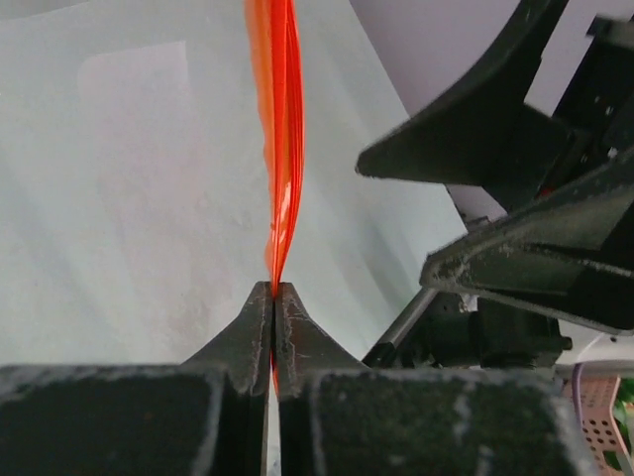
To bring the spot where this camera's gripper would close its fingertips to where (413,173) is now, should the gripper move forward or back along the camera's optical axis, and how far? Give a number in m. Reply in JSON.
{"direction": "forward", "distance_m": 0.093}

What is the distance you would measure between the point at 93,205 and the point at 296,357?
279 millimetres

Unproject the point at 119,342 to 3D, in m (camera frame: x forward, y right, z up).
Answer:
(0.289, -0.140, -0.074)

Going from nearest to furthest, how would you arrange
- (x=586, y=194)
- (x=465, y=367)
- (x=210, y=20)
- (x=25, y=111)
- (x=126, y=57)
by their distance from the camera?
(x=586, y=194) < (x=25, y=111) < (x=126, y=57) < (x=210, y=20) < (x=465, y=367)

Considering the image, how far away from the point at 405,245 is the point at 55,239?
422 millimetres

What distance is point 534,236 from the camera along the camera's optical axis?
0.512 ft

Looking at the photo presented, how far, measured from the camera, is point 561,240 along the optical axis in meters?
0.160

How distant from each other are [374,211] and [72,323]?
37.7 centimetres

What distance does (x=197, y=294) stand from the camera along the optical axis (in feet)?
1.128

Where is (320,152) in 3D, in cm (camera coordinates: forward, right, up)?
(51.0, 0.3, 10.2)

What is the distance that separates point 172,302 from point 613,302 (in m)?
0.276

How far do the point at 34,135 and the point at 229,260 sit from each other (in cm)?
17.9

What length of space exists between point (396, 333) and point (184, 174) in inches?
11.73

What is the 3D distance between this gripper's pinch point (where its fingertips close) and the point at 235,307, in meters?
0.228

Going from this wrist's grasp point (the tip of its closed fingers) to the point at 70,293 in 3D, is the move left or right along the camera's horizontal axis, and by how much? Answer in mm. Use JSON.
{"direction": "left", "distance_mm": 154}

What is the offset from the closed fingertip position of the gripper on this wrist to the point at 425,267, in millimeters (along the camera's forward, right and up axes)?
(13, 54, 8)

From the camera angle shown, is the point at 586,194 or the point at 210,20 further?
the point at 210,20

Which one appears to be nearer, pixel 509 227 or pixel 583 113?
pixel 509 227

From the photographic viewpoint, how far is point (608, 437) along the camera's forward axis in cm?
67.8

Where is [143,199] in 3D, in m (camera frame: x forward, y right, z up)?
(0.333, -0.141, 0.031)

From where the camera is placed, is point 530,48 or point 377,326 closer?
point 530,48

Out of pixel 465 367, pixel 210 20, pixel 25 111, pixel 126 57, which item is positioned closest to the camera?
pixel 25 111

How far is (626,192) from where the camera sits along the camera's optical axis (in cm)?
14.5

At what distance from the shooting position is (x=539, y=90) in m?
0.646

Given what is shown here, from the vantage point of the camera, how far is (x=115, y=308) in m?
0.294

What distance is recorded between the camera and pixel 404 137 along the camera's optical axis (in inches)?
8.99

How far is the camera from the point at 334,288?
1.509 feet
